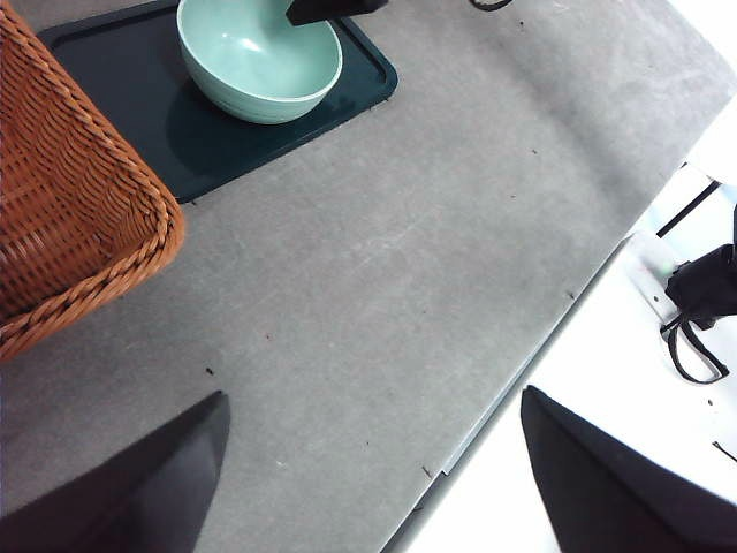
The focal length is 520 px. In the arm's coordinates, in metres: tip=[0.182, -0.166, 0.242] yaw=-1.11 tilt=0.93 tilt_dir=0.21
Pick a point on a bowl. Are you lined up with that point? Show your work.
Bowl: pixel (259, 57)
Going straight down, the gripper lands at: (257, 512)
Gap right in the image ≈ -0.042 m
Gap up in the image ≈ 0.350 m
Image right, in the arm's axes = (cos(yaw), sin(yaw)) = (cos(-1.11), sin(-1.11)) = (0.445, -0.896)
Image up, in the arm's axes = (-sin(yaw), cos(yaw)) = (0.896, 0.445)
Move = gap right * image right + gap up * image up = -0.042 * (0.445, -0.896) + 0.350 * (0.896, 0.445) = (0.295, 0.193) m
Target = tip + move = (0.182, -0.166) + (0.295, 0.193) = (0.477, 0.027) m
Distance to move = sqrt(0.295^2 + 0.193^2) = 0.353 m
Lined up (within 0.02 m)? 0.353 >= 0.02, so no
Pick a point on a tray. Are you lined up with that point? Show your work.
Tray: pixel (185, 127)
Going straight down, the gripper lands at: (257, 512)
Gap right in the image ≈ -0.086 m
Gap up in the image ≈ 0.261 m
Image right, in the arm's axes = (cos(yaw), sin(yaw)) = (cos(-1.11), sin(-1.11)) = (0.445, -0.896)
Image up, in the arm's axes = (-sin(yaw), cos(yaw)) = (0.896, 0.445)
Move = gap right * image right + gap up * image up = -0.086 * (0.445, -0.896) + 0.261 * (0.896, 0.445) = (0.196, 0.193) m
Target = tip + move = (0.182, -0.166) + (0.196, 0.193) = (0.378, 0.027) m
Distance to move = sqrt(0.196^2 + 0.193^2) = 0.275 m
Lined up (within 0.02 m)? 0.275 >= 0.02, so no
